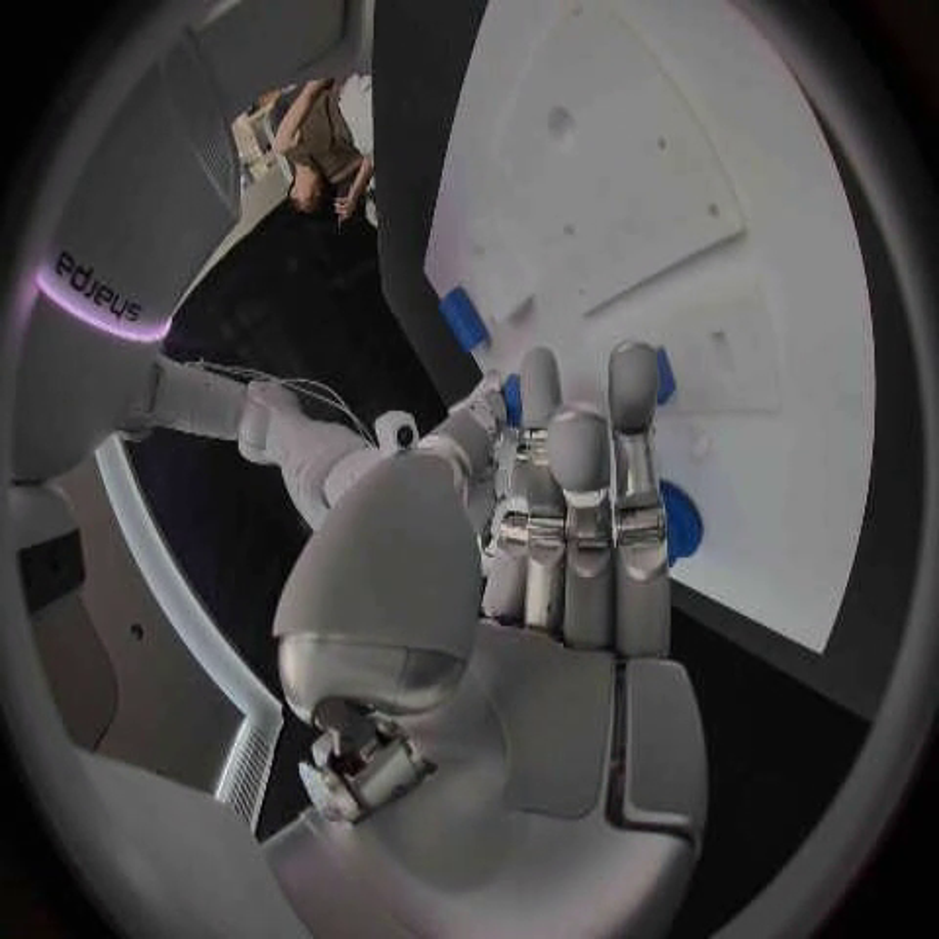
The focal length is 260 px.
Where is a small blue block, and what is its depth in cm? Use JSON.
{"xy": [464, 321], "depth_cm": 26.8}
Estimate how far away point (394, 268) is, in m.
0.432
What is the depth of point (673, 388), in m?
0.120
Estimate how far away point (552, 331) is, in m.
0.195
